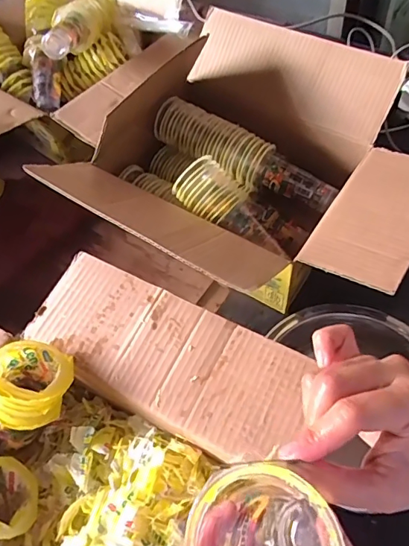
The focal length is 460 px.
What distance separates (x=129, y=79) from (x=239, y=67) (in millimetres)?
198

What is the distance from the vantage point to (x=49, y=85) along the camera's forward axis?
0.80m

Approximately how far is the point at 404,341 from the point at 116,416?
35.3 centimetres

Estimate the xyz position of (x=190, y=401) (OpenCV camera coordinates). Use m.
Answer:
(-0.014, 0.126, 0.468)

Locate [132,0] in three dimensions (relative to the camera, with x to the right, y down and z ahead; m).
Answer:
(-0.151, -0.571, 0.946)

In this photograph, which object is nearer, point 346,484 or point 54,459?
point 346,484

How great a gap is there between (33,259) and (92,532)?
18.02 inches

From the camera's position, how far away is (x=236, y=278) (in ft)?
1.59

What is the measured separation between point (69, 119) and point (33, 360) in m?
0.42

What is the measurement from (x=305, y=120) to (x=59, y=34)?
417mm

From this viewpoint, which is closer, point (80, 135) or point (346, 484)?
point (346, 484)

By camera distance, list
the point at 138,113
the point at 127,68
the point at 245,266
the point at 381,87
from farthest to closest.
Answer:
the point at 127,68 → the point at 138,113 → the point at 381,87 → the point at 245,266

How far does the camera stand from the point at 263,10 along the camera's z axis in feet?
4.50

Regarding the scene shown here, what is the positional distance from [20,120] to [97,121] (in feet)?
0.39

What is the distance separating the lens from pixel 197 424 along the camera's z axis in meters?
0.46

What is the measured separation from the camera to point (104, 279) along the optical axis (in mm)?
540

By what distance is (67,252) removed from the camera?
753mm

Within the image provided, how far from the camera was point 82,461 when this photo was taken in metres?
0.49

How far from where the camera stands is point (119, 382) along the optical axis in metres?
0.48

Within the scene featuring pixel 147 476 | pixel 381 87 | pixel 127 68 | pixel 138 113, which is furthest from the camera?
pixel 127 68

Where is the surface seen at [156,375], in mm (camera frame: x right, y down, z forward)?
(-49, 104, 482)

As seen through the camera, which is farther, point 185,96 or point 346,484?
point 185,96

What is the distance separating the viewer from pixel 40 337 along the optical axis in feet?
1.69
